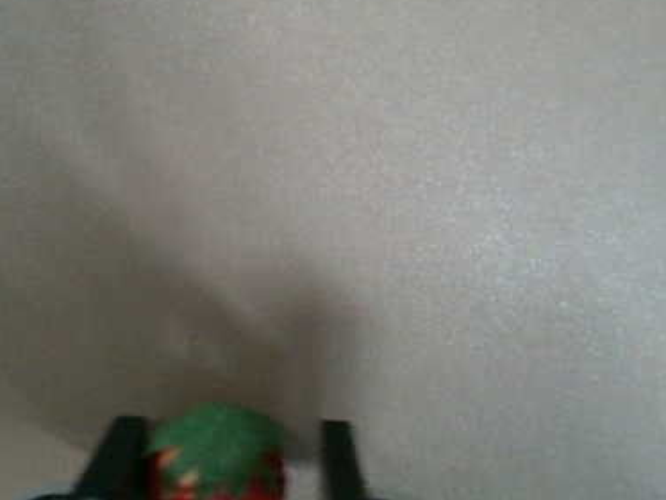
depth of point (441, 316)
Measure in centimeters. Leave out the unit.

16.1

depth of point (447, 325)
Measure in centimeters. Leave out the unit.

16.2

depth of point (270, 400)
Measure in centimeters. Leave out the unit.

16.2

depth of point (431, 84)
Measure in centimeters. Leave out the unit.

14.8

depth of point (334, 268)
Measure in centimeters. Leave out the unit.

15.5

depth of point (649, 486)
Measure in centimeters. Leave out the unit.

17.9

